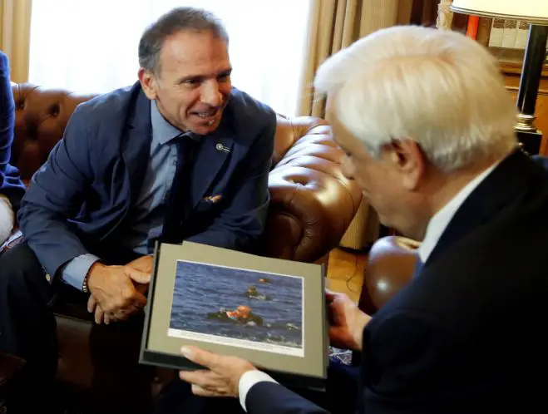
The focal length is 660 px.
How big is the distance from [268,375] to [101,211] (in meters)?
0.74

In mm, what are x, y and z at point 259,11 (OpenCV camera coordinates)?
(-64, -887, 2980)

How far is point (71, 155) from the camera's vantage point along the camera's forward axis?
5.37 ft

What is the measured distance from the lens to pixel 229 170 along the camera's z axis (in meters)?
1.67

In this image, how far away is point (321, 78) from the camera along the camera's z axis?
1.03 meters

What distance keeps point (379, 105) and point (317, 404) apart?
649 mm

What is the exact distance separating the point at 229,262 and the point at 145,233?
469 mm

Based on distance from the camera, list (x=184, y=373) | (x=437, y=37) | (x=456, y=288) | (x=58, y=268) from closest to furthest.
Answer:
1. (x=456, y=288)
2. (x=437, y=37)
3. (x=184, y=373)
4. (x=58, y=268)

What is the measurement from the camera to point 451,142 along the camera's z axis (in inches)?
35.2

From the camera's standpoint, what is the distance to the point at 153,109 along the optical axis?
1.66 meters

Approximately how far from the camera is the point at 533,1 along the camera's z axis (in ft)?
6.01

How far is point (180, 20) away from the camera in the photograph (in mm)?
1539

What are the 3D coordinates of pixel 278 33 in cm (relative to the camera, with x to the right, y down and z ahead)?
(2, -79, 299)

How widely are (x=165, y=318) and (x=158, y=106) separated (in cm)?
66

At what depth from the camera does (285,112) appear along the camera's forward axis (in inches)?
121

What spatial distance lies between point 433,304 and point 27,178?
1.94 meters

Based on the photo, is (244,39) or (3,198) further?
(244,39)

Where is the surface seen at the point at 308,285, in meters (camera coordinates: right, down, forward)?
(0.07, 0.15, 1.29)

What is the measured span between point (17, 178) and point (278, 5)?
1.44 meters

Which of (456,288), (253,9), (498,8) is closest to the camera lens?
(456,288)

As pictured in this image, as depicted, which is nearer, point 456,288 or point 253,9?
point 456,288

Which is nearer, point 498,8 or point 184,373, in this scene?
point 184,373

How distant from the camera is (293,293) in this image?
1271 mm
